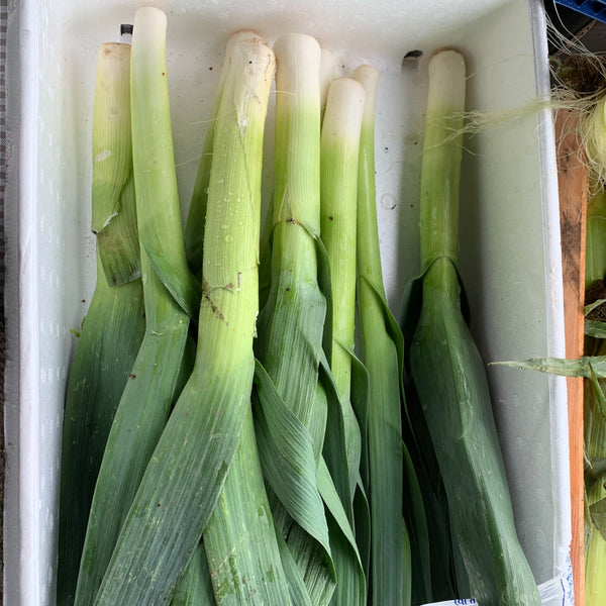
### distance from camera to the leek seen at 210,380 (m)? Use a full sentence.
From where the picture was taken, the leek seen at 210,380 is about 0.699 m away.

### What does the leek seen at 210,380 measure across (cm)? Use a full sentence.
The width of the leek seen at 210,380 is 4.6 cm.

